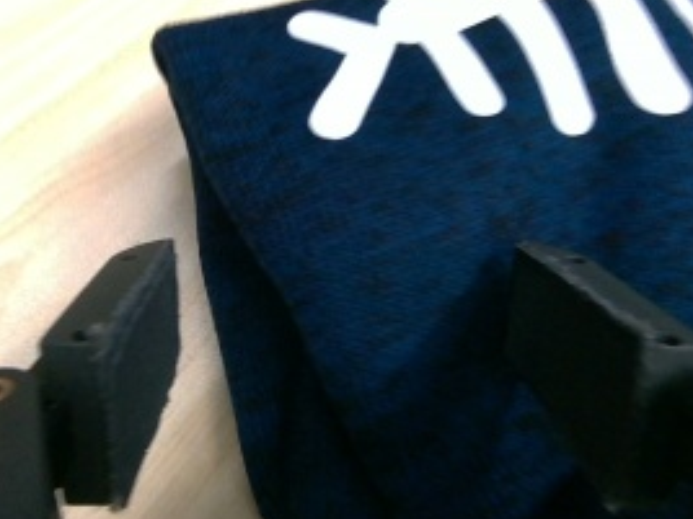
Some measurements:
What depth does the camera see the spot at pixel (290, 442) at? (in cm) 11 centimeters.
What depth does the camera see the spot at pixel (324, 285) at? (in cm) 10 centimeters.
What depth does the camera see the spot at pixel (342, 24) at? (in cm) 12 centimeters.
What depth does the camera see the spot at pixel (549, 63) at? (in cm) 14 centimeters.
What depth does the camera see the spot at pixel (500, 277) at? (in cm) 11 centimeters.
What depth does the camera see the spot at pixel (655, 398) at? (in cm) 7 centimeters.
